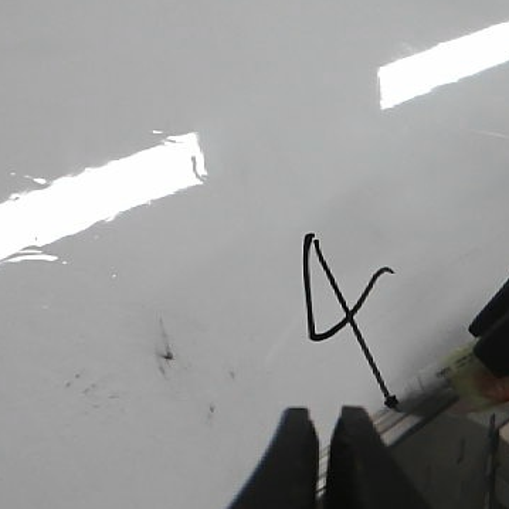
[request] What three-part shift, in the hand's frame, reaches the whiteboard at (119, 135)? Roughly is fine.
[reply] Left by 11 cm, up by 0 cm and forward by 29 cm.
